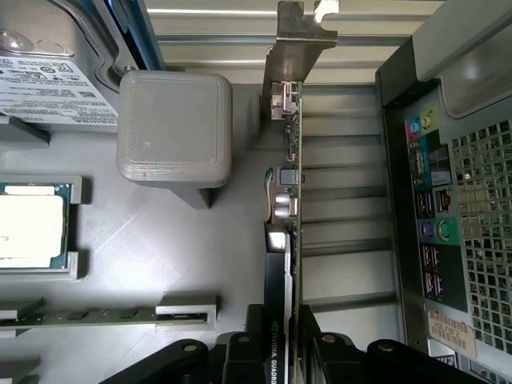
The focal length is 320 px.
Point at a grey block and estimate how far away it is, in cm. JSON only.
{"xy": [174, 116], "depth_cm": 7.7}
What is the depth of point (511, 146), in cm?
14.2
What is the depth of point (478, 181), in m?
0.161
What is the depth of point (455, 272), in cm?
18.0
